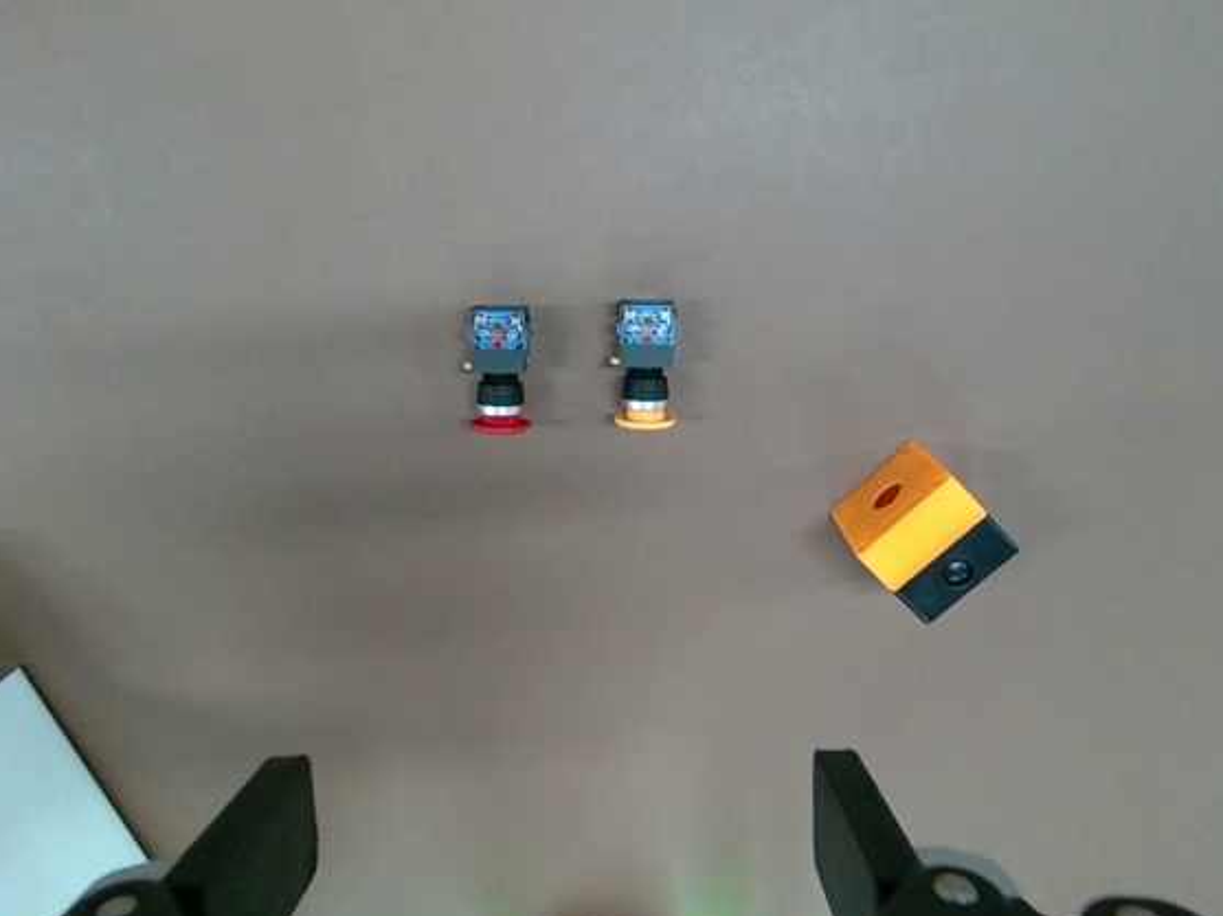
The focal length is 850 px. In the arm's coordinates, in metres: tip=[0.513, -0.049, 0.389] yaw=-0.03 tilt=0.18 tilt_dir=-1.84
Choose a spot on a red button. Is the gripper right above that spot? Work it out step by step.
Red button: at (497, 367)
Going straight down, the gripper lands at: (622, 379)
Error right in the image ≈ -0.075 m
Error up in the image ≈ 0.011 m
Image right, in the arm's axes = (cos(yaw), sin(yaw)) = (cos(-0.03), sin(-0.03)) = (1.000, -0.030)
Image up, in the arm's axes = (-sin(yaw), cos(yaw)) = (0.030, 1.000)
Move = error right · image right + error up · image up = -0.075 · (1.000, -0.030) + 0.011 · (0.030, 1.000) = (-0.075, 0.013) m
New position = tip + move = (0.513, -0.049) + (-0.075, 0.013) = (0.438, -0.036) m
Distance to move = √((-0.075)² + 0.013²) = 0.076 m
Lined up (within 0.02 m)? 0.076 ≥ 0.02, so no
